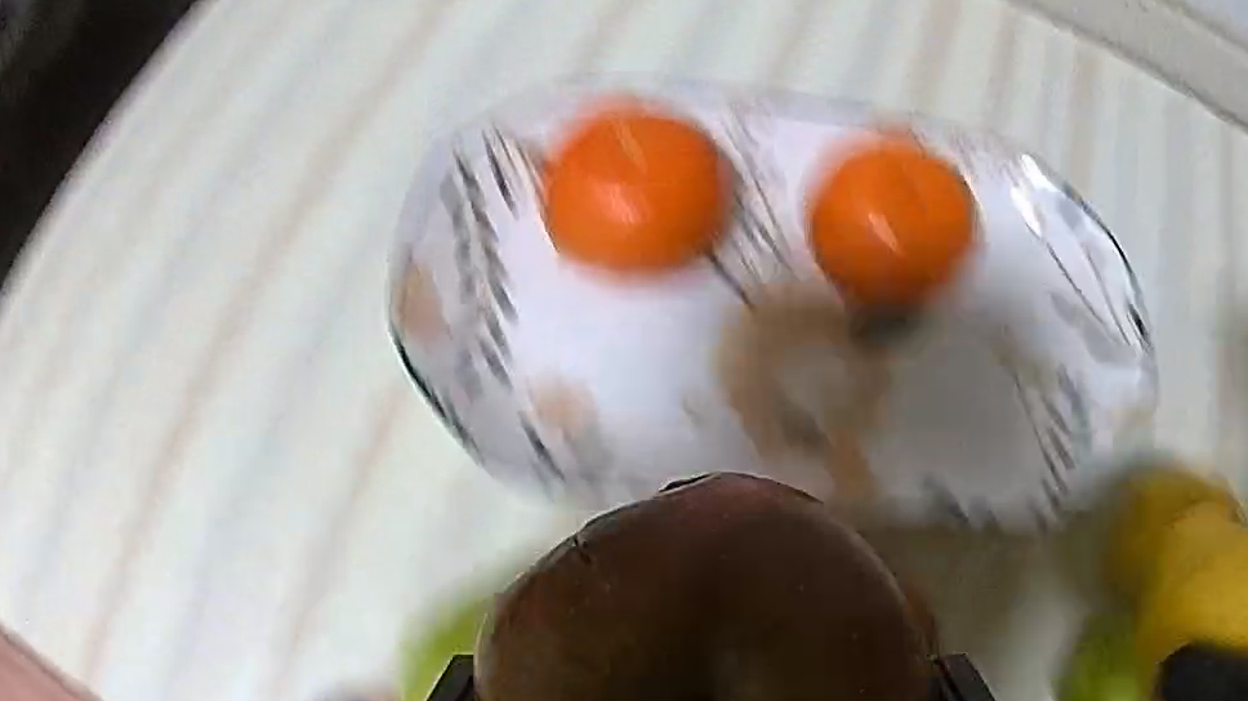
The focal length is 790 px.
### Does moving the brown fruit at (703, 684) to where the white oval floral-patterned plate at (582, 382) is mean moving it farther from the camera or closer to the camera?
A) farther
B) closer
A)

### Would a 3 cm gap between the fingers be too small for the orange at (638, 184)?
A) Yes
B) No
A)

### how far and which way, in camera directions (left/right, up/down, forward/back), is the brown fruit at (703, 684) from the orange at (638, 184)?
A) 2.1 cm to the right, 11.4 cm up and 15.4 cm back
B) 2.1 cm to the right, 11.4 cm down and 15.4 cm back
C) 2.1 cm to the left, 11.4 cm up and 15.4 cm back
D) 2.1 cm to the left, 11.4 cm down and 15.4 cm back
B)

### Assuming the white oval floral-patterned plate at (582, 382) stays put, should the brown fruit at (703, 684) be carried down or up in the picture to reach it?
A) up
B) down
A)

